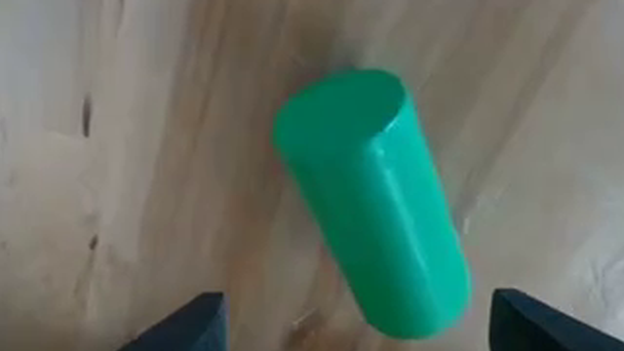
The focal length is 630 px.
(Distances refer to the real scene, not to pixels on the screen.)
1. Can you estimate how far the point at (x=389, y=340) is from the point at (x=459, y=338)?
2.3 cm
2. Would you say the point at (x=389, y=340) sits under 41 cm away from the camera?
yes
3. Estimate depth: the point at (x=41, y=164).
15.5 cm
